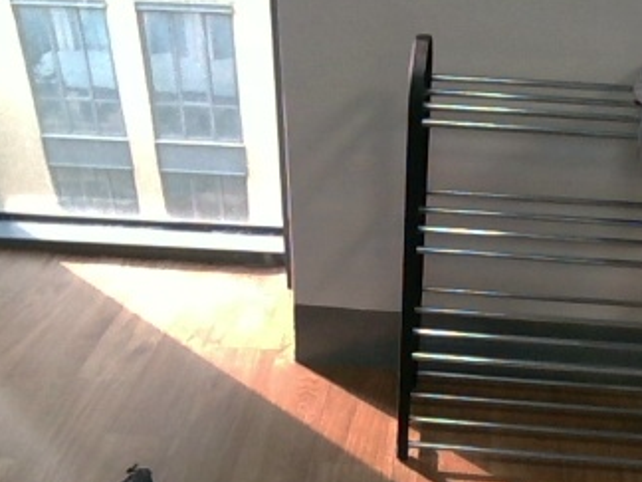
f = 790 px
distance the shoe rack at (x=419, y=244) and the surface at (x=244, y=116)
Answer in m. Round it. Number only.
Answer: 0.78
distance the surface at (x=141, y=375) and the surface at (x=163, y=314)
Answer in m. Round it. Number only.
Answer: 0.19
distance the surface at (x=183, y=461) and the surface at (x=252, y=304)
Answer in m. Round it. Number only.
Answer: 0.43
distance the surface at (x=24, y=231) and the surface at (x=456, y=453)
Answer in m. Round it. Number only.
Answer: 1.15
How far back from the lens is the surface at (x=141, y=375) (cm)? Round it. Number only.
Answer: 132
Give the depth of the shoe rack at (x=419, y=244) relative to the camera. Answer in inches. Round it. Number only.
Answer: 40
